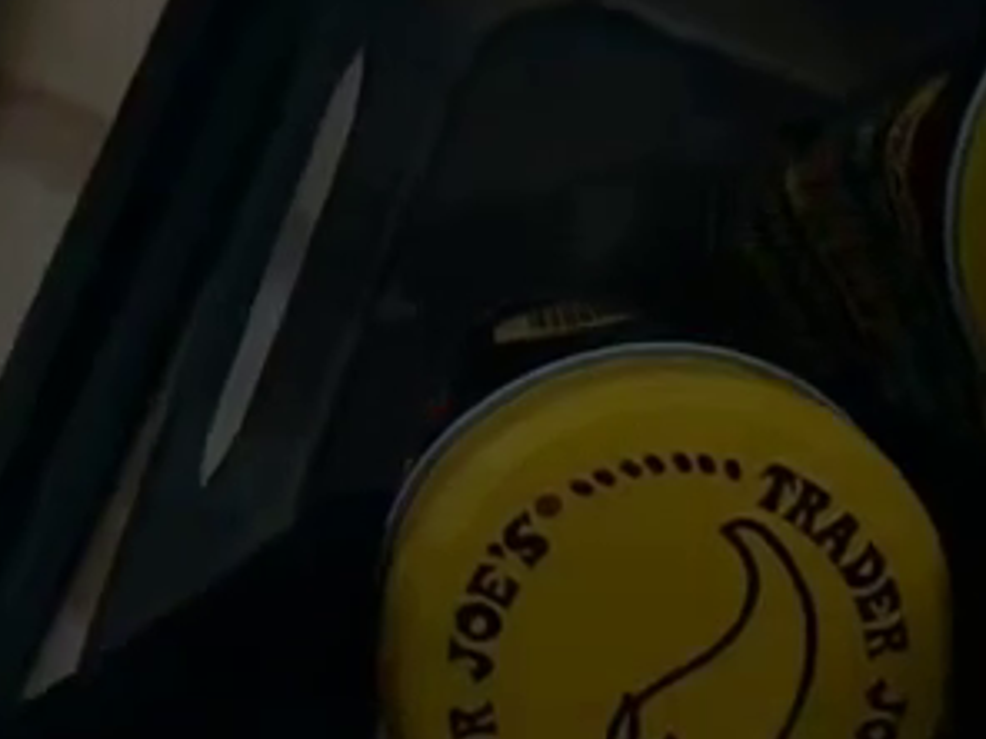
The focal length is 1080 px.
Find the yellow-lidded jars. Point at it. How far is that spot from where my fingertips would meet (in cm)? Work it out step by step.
Where the fingertips would meet: pixel (633, 539), depth: about 11.0 cm
Yellow-lidded jars: pixel (667, 637), depth: about 8.6 cm
Ahead = object depth - fingertip depth = 8.6 - 11.0 = -2.4 cm
Right of the fingertips: about 0.1 cm
Down from the fingertips: about 0.4 cm
Total distance = sqrt(ahead^2 + right^2 + down^2) = sqrt((-2.4)^2 + 0.1^2 + 0.4^2) = 2.4 cm
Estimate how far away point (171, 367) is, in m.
0.186
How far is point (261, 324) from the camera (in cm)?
18.9
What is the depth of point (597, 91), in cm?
19.2
